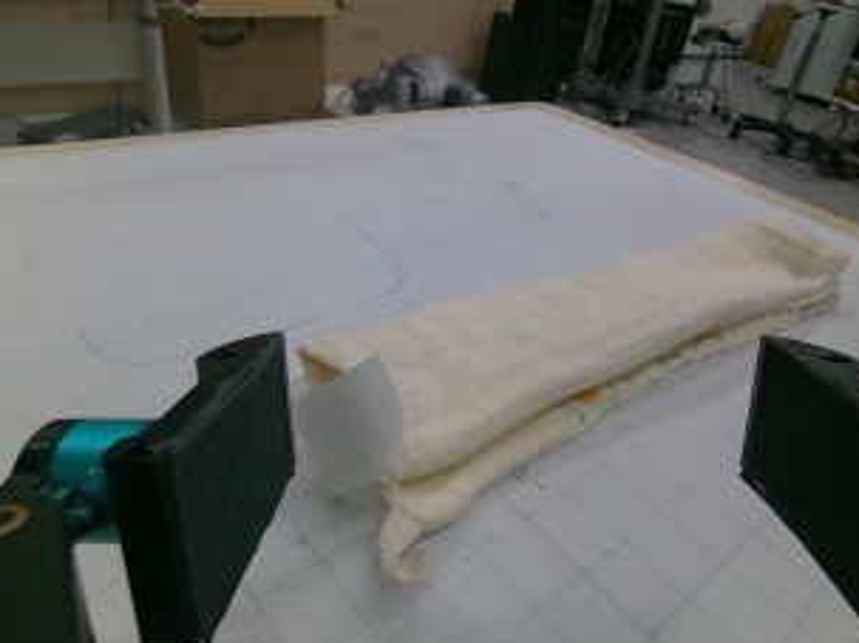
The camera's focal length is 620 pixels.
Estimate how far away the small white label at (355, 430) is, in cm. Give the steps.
Real size ≈ 3.2 cm
Edges: (333, 379), (378, 483)
Size in the image = √((378 − 333)² + (483 − 379)²) = 113 px
Depth = focal length × real size ÷ size in the image = 620 × 3.2 ÷ 113 = 17.6 cm
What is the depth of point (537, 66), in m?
2.860
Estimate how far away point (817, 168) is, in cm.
312.0
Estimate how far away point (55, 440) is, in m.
0.076
